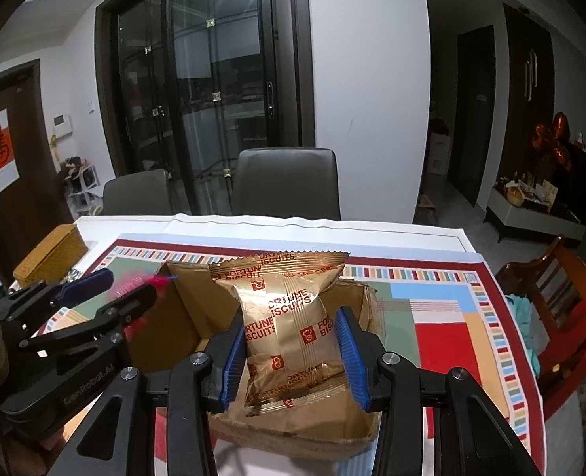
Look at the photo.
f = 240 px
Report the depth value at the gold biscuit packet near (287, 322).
9.1 cm.
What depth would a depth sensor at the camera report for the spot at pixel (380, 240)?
51.8 cm.
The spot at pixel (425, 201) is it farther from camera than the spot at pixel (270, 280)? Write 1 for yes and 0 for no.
1
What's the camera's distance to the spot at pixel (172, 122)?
133.2 cm.
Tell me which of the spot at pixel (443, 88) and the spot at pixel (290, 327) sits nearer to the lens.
The spot at pixel (290, 327).
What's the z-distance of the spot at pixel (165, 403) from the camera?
5.6 cm.
